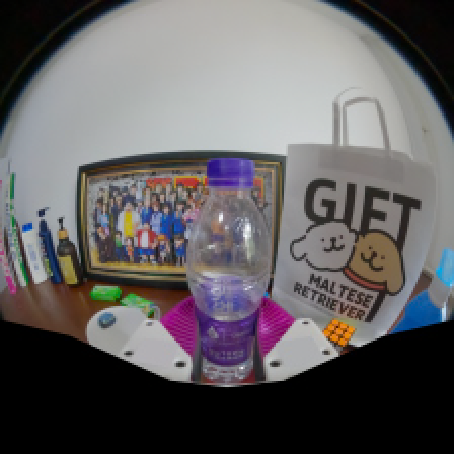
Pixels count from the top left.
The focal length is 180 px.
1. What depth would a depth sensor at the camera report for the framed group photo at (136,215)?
about 41.1 centimeters
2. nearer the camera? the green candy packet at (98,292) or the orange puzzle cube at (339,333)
the orange puzzle cube
